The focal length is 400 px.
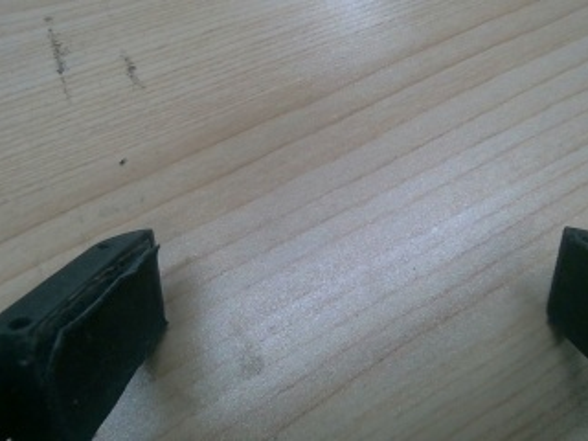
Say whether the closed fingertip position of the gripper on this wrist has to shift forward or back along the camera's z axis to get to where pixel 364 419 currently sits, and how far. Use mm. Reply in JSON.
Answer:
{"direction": "back", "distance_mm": 24}

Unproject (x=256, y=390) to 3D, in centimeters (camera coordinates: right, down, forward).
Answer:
(-0.9, 3.9, 9.2)

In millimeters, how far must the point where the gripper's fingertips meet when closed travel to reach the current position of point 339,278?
14

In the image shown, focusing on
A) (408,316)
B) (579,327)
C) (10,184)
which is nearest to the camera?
(579,327)

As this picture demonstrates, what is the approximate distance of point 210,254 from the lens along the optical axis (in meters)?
0.11

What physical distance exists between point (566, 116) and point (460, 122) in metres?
0.03

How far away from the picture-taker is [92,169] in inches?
4.69

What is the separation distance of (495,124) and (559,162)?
0.02 metres

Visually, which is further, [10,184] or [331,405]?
[10,184]

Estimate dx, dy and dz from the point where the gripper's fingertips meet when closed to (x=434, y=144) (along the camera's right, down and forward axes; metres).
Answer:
(0.027, -0.030, 0.004)

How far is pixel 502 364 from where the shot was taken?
0.09 m

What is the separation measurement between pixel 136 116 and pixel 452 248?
0.10 meters

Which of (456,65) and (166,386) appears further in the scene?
(456,65)

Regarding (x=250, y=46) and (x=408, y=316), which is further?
(x=250, y=46)

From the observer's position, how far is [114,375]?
7.0 centimetres

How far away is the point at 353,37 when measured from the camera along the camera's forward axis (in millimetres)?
137

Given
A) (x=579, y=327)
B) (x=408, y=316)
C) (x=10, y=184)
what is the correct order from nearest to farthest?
(x=579, y=327)
(x=408, y=316)
(x=10, y=184)

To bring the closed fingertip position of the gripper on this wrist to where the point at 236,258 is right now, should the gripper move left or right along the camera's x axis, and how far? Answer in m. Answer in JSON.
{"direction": "left", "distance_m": 0.030}

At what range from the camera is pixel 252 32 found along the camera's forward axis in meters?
0.14

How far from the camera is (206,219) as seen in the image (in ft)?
0.36

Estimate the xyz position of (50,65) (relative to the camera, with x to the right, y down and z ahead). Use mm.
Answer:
(-82, -52, 137)

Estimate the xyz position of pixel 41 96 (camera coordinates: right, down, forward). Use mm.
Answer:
(-81, -40, 132)

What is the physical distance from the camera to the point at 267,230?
10.9 centimetres

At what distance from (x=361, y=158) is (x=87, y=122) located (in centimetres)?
8.5

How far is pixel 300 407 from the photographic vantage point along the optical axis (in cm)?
9.0

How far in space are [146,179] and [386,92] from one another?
0.08 meters

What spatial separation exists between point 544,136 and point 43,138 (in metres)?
0.15
